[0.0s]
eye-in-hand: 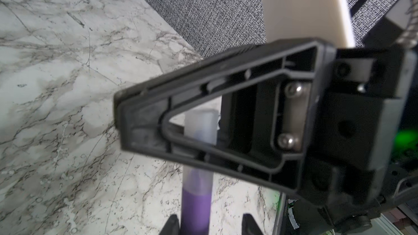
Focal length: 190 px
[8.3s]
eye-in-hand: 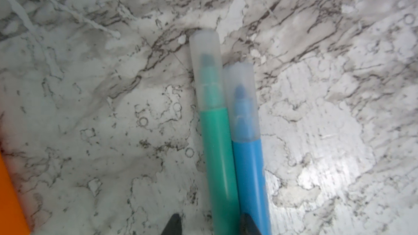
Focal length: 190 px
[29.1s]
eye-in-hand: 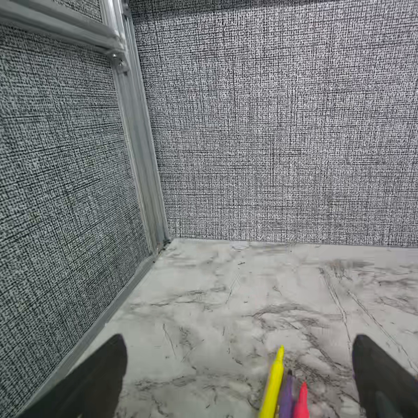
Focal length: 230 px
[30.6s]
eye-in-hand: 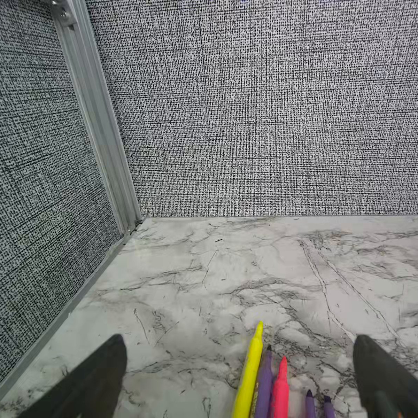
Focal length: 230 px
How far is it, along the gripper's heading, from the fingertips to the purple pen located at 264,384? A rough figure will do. The purple pen located at 264,384 lies ahead of the gripper tips, along the gripper axis, by 66 mm.
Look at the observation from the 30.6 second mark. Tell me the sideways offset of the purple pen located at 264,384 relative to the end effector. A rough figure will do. Lining my fingers up with the purple pen located at 264,384 takes a sideways move of 26 mm right.
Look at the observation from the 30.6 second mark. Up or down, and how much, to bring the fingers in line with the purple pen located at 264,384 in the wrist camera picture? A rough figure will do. Aligning the fingers with the purple pen located at 264,384, as seen in the wrist camera, takes a vertical move of 147 mm down.
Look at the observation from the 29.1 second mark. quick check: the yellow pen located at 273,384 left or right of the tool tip The lateral correction needed for the yellow pen located at 273,384 is to the right.
